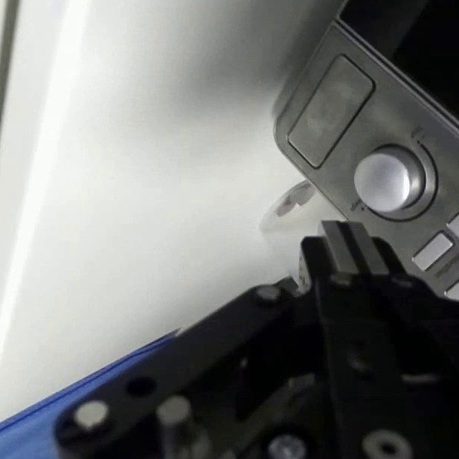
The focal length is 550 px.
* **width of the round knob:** 1.3 inches.
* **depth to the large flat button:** 11.4 inches.
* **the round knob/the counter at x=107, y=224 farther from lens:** The counter.
